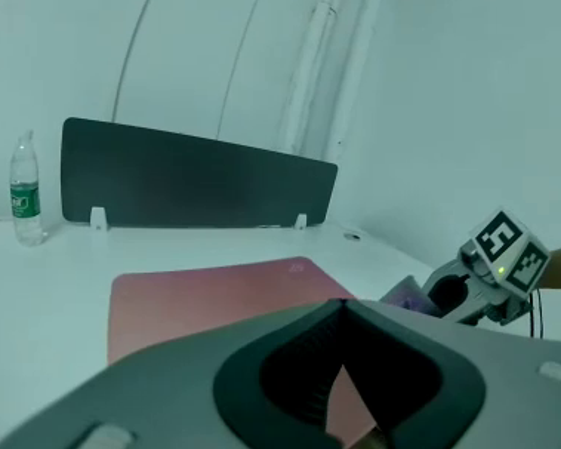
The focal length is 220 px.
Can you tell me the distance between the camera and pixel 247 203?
0.695m

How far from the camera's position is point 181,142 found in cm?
53.6

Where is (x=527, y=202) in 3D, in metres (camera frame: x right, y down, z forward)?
(0.749, -0.045, 0.422)

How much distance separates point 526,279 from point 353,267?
18.33 inches

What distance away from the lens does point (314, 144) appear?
0.860 metres

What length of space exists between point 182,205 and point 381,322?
615 mm

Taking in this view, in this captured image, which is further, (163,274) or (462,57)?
(462,57)

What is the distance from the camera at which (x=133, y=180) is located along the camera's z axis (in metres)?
0.524

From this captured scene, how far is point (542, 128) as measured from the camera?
34.5 centimetres

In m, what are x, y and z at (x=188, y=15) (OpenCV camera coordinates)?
(-0.307, -0.580, 0.490)

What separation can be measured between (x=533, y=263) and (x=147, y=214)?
2.472ft

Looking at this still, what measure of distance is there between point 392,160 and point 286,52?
0.580m

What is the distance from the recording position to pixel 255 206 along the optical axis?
0.711 m

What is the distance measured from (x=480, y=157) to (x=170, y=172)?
0.932 m

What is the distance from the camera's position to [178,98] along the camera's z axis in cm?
59.4

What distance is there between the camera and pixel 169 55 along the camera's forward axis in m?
0.526

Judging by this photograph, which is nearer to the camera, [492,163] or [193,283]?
[193,283]

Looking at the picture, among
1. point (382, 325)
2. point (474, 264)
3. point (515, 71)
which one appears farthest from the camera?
point (515, 71)

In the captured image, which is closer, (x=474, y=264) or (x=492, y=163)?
(x=474, y=264)

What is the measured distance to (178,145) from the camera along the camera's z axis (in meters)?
0.536

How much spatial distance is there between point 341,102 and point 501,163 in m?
0.637

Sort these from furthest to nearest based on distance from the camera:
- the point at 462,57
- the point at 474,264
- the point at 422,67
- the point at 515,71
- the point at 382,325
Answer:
1. the point at 422,67
2. the point at 462,57
3. the point at 515,71
4. the point at 474,264
5. the point at 382,325

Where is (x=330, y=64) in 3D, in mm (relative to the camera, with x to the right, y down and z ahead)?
(174, -643, 747)
